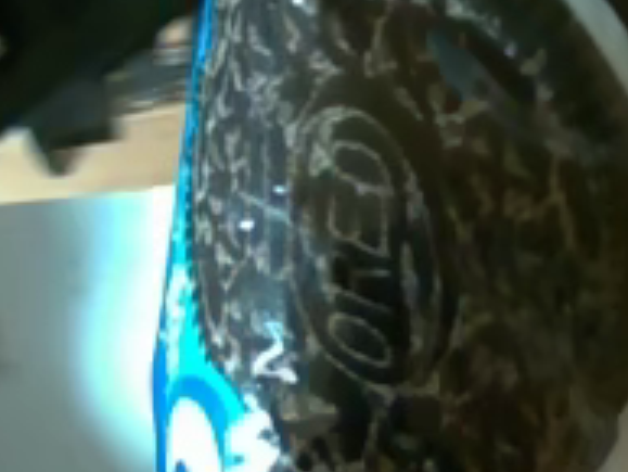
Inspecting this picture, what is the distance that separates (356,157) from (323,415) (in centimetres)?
1.6

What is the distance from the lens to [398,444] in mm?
64

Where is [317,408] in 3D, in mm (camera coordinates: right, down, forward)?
(0, 11, 64)

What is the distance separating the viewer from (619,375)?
0.069 meters

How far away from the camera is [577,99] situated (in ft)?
0.211

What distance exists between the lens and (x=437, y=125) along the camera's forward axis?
0.063m

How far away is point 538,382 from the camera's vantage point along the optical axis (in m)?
0.066

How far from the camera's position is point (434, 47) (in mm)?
63

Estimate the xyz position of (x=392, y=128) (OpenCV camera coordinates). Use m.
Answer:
(0.005, -0.006, 0.063)

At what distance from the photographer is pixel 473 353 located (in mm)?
64

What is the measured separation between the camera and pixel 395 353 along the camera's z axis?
0.208 feet

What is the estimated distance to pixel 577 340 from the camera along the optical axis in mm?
67

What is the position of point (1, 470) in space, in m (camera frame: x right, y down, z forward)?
(-0.844, 0.639, 2.853)
